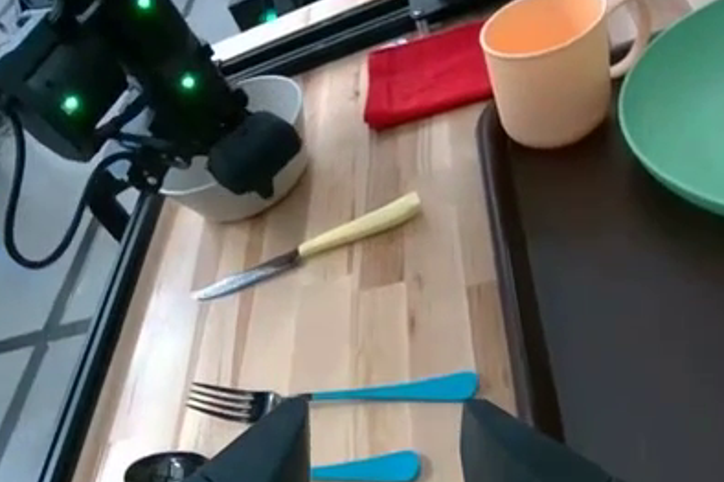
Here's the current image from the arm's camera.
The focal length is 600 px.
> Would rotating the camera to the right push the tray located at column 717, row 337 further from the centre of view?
No
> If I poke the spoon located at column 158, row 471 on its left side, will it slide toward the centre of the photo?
Yes
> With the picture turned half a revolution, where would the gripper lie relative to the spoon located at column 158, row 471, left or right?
Left
